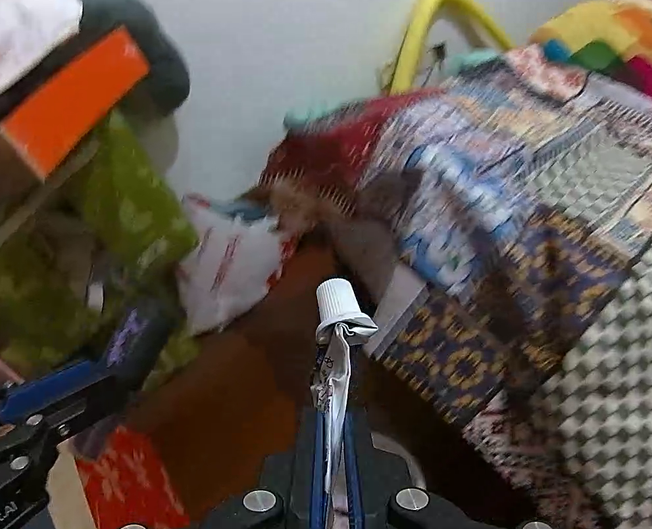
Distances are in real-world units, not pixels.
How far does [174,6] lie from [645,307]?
1.079 m

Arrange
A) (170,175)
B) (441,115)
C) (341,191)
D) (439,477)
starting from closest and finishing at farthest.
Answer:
(441,115) < (341,191) < (439,477) < (170,175)

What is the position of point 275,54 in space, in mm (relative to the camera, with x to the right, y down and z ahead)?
(-138, -595, 1025)

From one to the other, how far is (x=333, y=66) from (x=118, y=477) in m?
1.174

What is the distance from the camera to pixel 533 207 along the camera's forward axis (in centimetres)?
35.8

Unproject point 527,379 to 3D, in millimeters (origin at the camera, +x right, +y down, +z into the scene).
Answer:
(192, 103, 338)

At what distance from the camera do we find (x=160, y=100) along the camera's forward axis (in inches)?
32.10

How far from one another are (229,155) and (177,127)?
181 millimetres

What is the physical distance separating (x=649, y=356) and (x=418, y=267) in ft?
0.789

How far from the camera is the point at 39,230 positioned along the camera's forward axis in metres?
0.502

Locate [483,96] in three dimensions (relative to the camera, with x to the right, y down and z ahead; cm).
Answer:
(21.2, -23.7, 49.6)

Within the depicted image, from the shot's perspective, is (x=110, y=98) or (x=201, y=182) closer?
(x=110, y=98)

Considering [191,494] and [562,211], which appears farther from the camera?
[191,494]

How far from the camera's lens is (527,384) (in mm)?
338

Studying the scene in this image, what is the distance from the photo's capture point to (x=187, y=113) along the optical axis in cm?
99.5

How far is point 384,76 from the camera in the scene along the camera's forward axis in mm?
1232

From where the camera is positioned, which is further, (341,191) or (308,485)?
(341,191)

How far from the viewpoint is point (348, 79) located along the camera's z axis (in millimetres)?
1183

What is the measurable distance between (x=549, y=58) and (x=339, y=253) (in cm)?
61.2

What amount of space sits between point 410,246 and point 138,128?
2.816 feet

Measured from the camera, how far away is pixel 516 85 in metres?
0.607

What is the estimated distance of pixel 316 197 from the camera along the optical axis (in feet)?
1.887

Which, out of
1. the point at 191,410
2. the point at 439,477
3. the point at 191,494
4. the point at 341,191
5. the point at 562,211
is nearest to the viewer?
the point at 562,211
